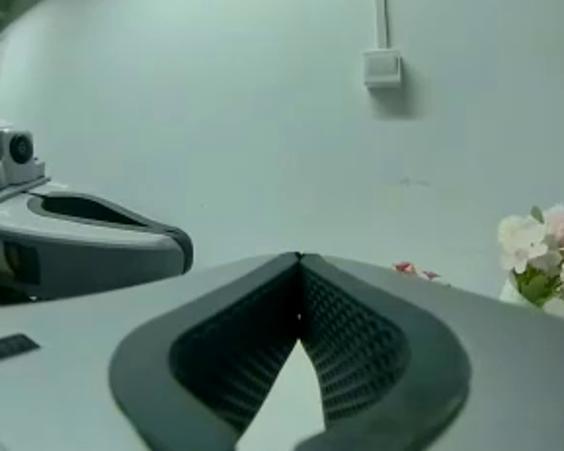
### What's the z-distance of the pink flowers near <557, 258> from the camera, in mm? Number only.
239

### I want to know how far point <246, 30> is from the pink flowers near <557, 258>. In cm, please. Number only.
90.7

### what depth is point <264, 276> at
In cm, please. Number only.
10.3

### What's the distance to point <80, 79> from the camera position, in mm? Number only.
1170

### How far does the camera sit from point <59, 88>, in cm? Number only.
127.2

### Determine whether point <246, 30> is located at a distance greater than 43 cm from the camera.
Yes

